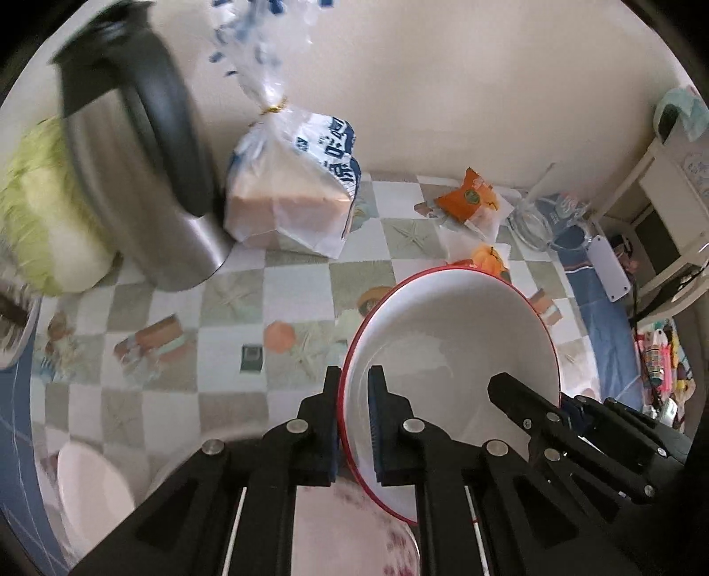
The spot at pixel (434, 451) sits 7 cm from the camera.
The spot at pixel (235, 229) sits 23 cm from the camera.
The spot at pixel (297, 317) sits 25 cm from the camera.
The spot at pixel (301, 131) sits 18 cm from the camera.
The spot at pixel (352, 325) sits 25 cm from the camera.
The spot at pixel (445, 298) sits 14 cm from the camera.
